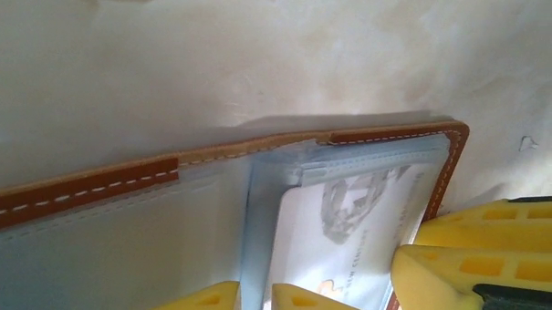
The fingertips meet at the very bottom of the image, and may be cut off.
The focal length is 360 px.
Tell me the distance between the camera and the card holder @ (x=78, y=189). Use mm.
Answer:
70
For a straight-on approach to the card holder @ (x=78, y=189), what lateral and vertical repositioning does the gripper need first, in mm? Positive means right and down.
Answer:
-35, -38
